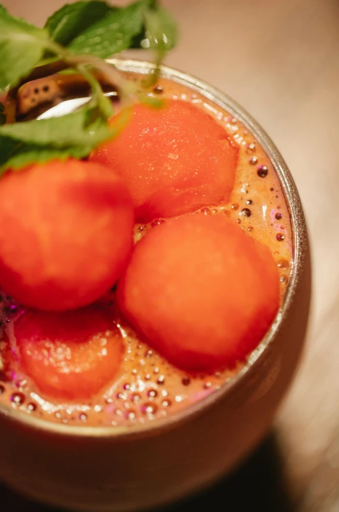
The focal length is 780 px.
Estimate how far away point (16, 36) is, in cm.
12.7
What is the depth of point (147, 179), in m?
0.14
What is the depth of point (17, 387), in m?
0.14
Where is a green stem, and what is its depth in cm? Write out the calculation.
Location: (99, 66)
Endpoints: (48, 43), (134, 96)
Size in pixels = √((134 − 48)² + (96 − 43)²) = 101 px
True size ≈ 1.6 cm
Distance from the camera = focal length × true size / size in pixels = 780 × 1.6 / 101 = 12.4 cm
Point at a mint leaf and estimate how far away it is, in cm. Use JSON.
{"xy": [160, 30], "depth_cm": 12.7}
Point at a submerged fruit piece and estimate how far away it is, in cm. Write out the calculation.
Location: (200, 291)
Endpoints: (131, 260), (270, 321)
Size in pixels = √((270 − 131)² + (321 − 260)²) = 152 px
True size ≈ 2.5 cm
Distance from the camera = focal length × true size / size in pixels = 780 × 2.5 / 152 = 12.8 cm
